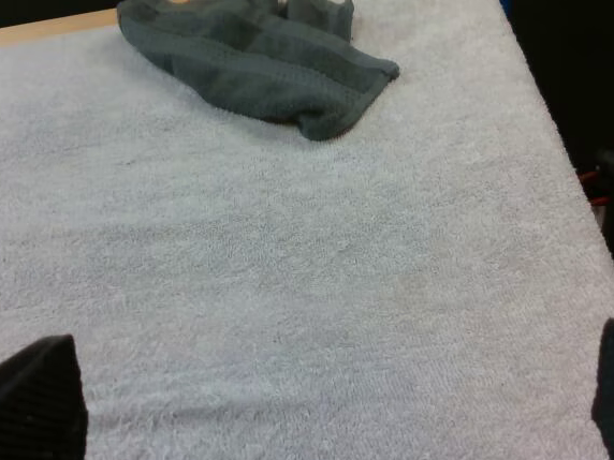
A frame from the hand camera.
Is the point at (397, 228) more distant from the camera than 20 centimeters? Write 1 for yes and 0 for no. 1
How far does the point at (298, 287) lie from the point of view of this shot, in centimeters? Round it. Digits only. 40
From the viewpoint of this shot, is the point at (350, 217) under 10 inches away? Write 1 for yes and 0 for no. 0
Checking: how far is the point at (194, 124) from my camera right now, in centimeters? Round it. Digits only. 53
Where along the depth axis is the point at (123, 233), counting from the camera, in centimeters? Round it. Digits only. 45
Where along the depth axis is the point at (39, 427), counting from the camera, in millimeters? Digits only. 85
